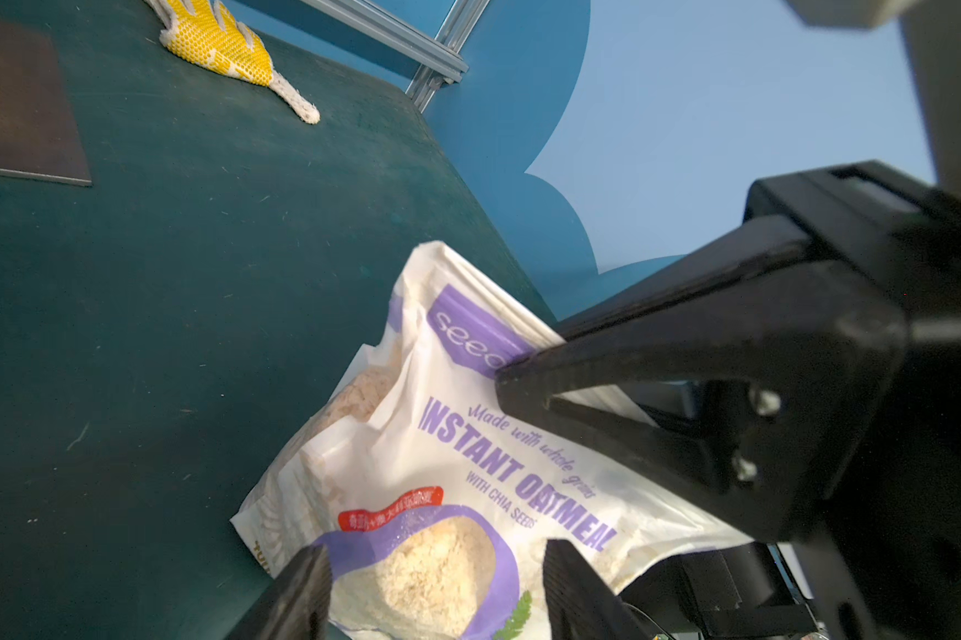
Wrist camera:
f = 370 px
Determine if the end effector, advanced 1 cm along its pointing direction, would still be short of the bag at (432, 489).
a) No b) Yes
b)
